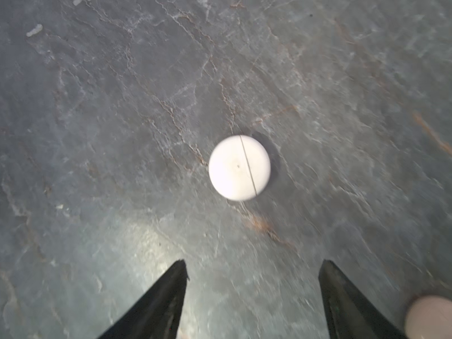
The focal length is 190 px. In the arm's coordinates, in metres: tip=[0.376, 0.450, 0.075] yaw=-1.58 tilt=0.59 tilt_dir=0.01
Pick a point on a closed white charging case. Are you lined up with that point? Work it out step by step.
Closed white charging case: at (240, 167)
Going straight down, the gripper lands at: (251, 236)
Gap right in the image ~ -0.008 m
Gap up in the image ~ 0.053 m
Image right, in the arm's axes = (cos(yaw), sin(yaw)) = (cos(-1.58), sin(-1.58)) = (-0.009, -1.000)
Image up, in the arm's axes = (-sin(yaw), cos(yaw)) = (1.000, -0.009)
Move = gap right * image right + gap up * image up = -0.008 * (-0.009, -1.000) + 0.053 * (1.000, -0.009) = (0.053, 0.008) m
New position = tip + move = (0.376, 0.450) + (0.053, 0.008) = (0.429, 0.458) m
Distance to move = sqrt(0.053**2 + 0.008**2) = 0.054 m
Lined up (within 0.02 m)? 0.054 >= 0.02, so no
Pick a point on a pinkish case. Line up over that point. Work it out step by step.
Pinkish case: at (442, 318)
Going straight down, the gripper lands at: (251, 236)
Gap right in the image ~ 0.141 m
Gap up in the image ~ -0.052 m
Image right, in the arm's axes = (cos(yaw), sin(yaw)) = (cos(-1.58), sin(-1.58)) = (-0.009, -1.000)
Image up, in the arm's axes = (-sin(yaw), cos(yaw)) = (1.000, -0.009)
Move = gap right * image right + gap up * image up = 0.141 * (-0.009, -1.000) + (-0.052) * (1.000, -0.009) = (-0.053, -0.141) m
New position = tip + move = (0.376, 0.450) + (-0.053, -0.141) = (0.323, 0.309) m
Distance to move = sqrt((-0.053)**2 + (-0.141)**2) = 0.151 m
Already lined up (within 0.02 m)? 0.151 >= 0.02, so no
